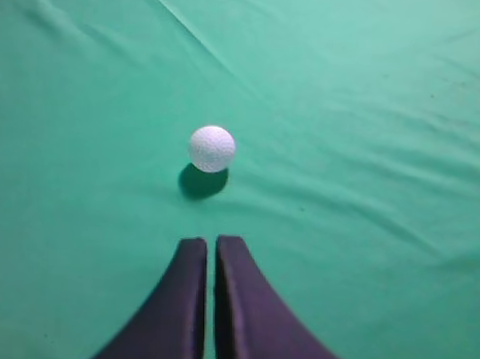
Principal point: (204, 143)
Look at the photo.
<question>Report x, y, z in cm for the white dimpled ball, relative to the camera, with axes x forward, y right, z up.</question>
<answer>(41.2, 0.6, -0.1)</answer>
